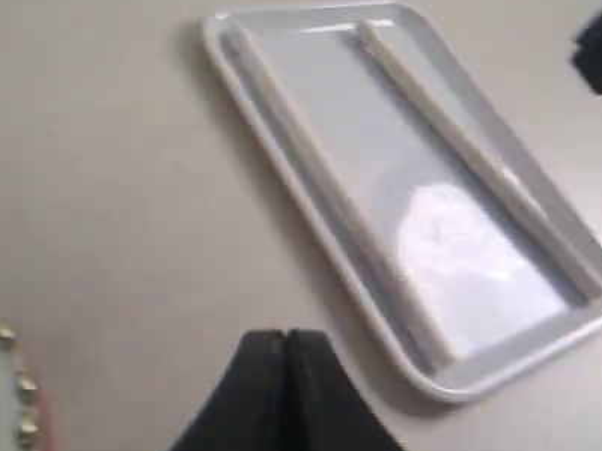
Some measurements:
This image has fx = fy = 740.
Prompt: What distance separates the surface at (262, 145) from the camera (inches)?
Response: roughly 16.5 in

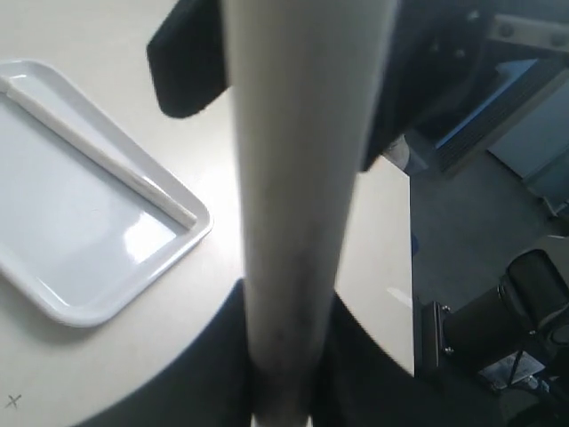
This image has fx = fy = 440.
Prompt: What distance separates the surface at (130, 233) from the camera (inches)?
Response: roughly 15.6 in

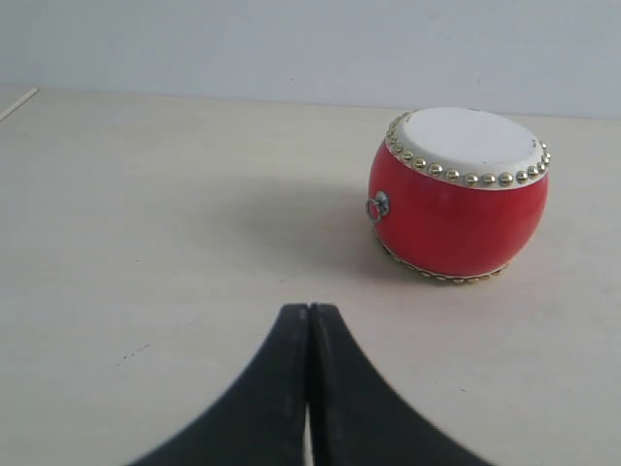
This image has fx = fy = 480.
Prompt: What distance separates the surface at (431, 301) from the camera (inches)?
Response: roughly 14.8 in

